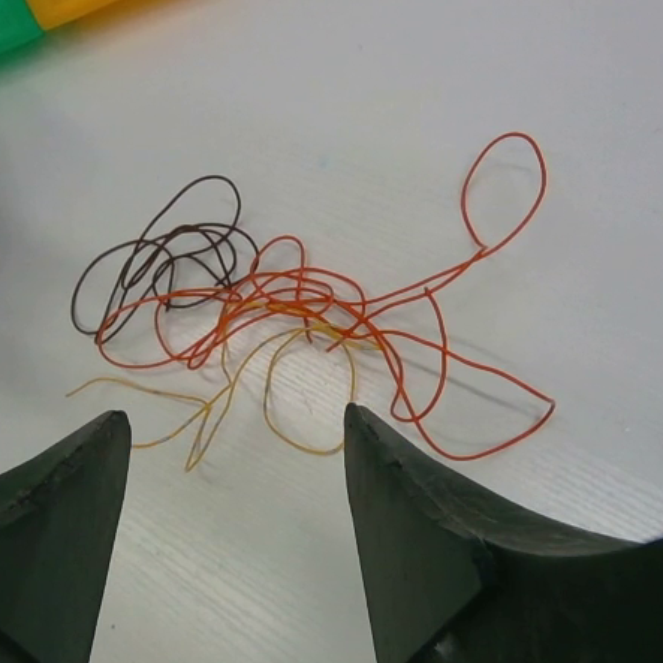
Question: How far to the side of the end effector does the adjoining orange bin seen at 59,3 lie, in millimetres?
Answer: Left 120 mm.

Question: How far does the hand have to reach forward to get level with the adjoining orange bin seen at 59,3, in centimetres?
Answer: Roughly 33.1 cm.

